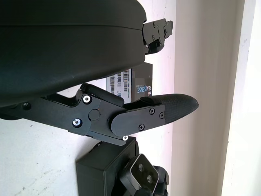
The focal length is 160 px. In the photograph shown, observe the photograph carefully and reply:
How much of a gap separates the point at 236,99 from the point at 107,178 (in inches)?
10.96

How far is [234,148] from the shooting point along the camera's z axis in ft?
1.026

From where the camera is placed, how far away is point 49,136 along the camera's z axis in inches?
3.96

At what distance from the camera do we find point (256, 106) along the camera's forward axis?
1.020ft

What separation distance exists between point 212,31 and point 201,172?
0.300 metres

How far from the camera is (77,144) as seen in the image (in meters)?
0.121

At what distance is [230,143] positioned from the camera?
0.306 metres

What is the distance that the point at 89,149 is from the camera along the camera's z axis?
133mm

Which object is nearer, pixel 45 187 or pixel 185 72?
pixel 45 187

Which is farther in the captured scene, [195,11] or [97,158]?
[195,11]

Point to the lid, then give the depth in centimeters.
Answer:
(134, 84), 13.7 centimeters

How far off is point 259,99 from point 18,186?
388 millimetres

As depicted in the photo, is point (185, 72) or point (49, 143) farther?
point (185, 72)

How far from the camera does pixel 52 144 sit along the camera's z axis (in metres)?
0.103

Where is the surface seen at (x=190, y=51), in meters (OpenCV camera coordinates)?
(0.121, -0.092, 0.322)

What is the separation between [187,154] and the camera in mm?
365

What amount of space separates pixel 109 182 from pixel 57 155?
0.042 m

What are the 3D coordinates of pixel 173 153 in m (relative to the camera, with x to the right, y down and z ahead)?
(0.102, 0.134, 0.378)

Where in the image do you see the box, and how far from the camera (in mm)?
(106, 170), 113 mm
